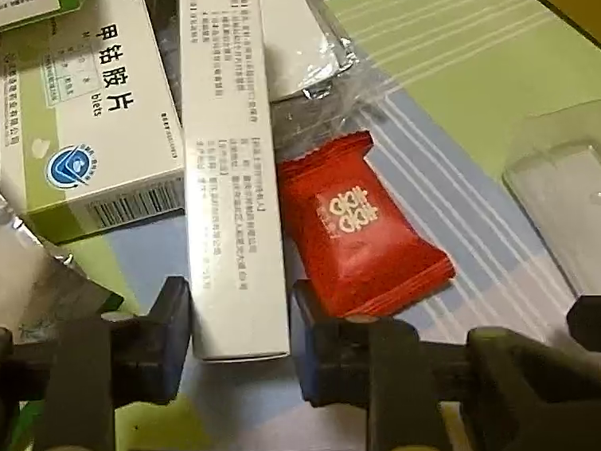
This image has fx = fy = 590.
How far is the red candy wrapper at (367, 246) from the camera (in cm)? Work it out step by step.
Real size ≈ 6.3 cm
Opposite edges: (315, 151), (401, 309)
Apparent size = √((401 - 315)² + (309 - 151)²) = 180 px
Distance = focal length · real size / apparent size = 590 · 6.3 / 180 = 20.6 cm
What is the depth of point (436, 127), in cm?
25.1
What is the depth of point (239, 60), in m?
0.180
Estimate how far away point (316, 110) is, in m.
0.228
